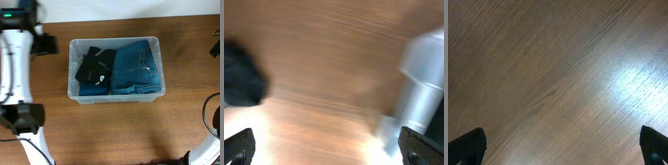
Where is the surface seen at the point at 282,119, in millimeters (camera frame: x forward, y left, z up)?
(340, 121, -86)

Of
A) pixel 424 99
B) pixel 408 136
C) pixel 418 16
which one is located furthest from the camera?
pixel 424 99

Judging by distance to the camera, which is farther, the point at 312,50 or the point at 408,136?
the point at 312,50

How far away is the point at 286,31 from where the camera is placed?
29.8 cm

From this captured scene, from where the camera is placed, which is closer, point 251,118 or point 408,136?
point 408,136

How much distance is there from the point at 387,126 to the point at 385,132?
15 mm

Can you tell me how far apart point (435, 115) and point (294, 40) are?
0.34m

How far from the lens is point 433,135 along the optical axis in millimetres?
339

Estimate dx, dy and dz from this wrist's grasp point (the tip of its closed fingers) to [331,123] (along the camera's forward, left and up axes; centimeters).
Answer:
(24.5, 0.1, -5.9)

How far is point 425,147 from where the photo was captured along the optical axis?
72 millimetres

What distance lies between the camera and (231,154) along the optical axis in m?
0.07

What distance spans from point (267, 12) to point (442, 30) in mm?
342

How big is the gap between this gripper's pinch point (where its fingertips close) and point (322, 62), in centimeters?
22.9

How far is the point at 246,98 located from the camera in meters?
0.29

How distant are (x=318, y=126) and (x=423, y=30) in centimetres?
29.5

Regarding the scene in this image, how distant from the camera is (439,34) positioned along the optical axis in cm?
29.0

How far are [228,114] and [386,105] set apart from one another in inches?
14.40

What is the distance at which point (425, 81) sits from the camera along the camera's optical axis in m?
0.31

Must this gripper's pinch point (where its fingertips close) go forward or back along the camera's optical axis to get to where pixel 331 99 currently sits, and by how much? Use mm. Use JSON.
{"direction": "forward", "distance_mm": 233}

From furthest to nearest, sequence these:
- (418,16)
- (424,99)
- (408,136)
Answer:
(424,99) > (418,16) > (408,136)

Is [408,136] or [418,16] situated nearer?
[408,136]

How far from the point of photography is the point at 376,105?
1.079 feet

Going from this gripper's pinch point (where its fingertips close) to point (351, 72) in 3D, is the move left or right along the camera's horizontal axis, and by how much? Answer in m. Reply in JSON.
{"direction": "right", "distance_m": 0.041}

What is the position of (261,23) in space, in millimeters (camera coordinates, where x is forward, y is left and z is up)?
(295, 148, 120)

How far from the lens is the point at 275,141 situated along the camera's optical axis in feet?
1.16

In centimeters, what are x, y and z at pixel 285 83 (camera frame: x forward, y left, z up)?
(32.2, 10.7, -0.1)

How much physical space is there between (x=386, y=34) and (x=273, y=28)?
227mm
